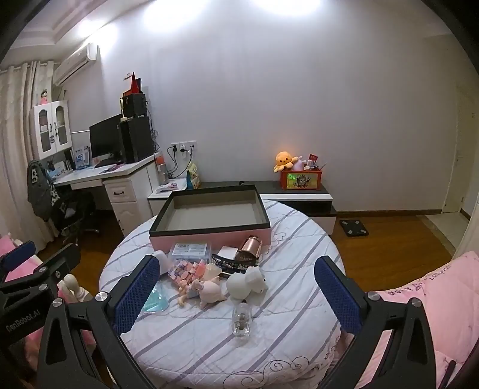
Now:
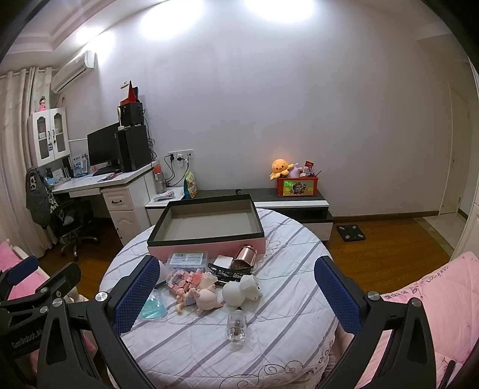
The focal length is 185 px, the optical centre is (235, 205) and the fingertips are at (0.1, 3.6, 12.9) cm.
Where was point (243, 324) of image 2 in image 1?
[249, 318]
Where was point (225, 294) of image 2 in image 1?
[229, 287]
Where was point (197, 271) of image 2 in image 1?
[200, 262]
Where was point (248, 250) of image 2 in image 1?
[253, 241]
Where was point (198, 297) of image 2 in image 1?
[202, 289]
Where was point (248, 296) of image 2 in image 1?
[253, 288]
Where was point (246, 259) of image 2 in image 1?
[252, 251]
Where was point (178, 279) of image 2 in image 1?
[181, 270]
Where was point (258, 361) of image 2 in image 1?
[264, 357]
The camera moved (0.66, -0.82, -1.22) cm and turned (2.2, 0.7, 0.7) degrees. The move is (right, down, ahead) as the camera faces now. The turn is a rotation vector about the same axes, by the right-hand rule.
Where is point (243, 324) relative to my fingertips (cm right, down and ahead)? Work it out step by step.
Match in image 1: (249, 318)
Lens distortion: too large to triangulate
Depth ≈ 24.7 cm
Right of the camera ≈ 1.2 cm
Down from the camera ≈ 18.8 cm
From the fingertips = (right, down, depth) - fingertips = (1.2, 18.8, 24.7) - (0.1, 3.6, 12.9) = (1.1, 15.2, 11.8) cm
Would closing now pinch that exact spot? no
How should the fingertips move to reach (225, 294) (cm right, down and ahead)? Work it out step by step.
Match in image 1: (229, 287)
Lens distortion: small
Corrected for the turn = (229, 287) rotated by (-2.2, -0.7, -0.7) degrees = (228, 296)
Parallax in x = 228 - 225 = 3 px, too small to triangulate
Depth ≈ 29.8 cm
Right of the camera ≈ -1.9 cm
Down from the camera ≈ 15.8 cm
From the fingertips = (right, down, depth) - fingertips = (-1.9, 15.8, 29.8) - (0.1, 3.6, 12.9) = (-2.0, 12.2, 16.9) cm
Would closing now pinch that exact spot? no
